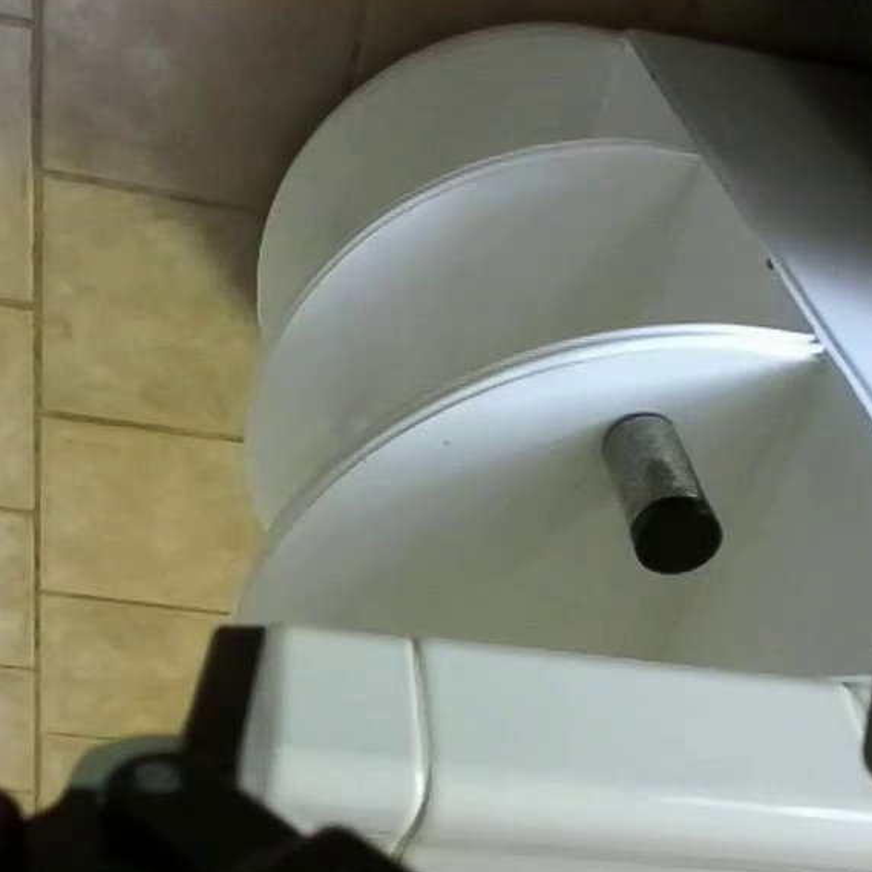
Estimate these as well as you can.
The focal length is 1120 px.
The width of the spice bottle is 4.2 centimeters.
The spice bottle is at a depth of 59.6 centimeters.
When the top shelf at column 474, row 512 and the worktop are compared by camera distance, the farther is the top shelf.
